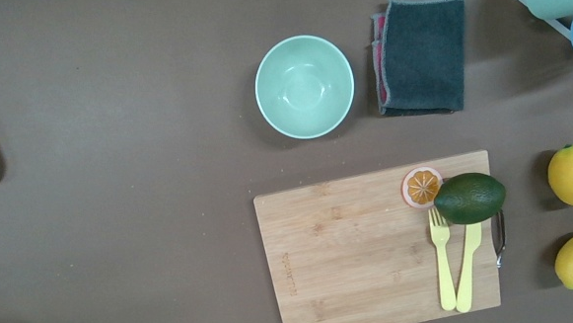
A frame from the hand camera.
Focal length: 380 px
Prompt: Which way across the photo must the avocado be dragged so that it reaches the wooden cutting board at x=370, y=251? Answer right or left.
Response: left

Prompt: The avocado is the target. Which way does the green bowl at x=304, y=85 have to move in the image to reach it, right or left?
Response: right

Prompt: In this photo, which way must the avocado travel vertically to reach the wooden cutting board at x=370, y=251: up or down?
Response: down

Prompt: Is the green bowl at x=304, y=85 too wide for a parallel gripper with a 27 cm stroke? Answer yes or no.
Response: no

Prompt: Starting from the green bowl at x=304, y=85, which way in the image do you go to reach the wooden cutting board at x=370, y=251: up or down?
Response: down

